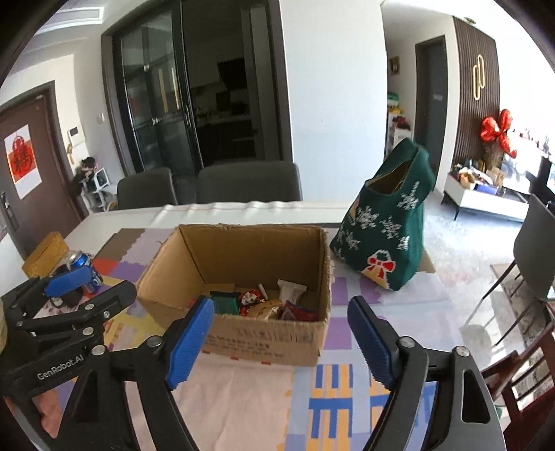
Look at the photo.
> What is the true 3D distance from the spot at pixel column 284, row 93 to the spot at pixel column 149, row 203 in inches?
37.8
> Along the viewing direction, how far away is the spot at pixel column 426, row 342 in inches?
10.5
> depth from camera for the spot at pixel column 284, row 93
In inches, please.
41.4
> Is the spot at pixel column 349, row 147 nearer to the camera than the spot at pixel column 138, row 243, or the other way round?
spot at pixel column 138, row 243
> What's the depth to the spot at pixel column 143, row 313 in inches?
14.3
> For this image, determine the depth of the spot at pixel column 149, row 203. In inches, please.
33.1
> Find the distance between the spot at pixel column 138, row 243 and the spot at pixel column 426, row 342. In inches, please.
30.2
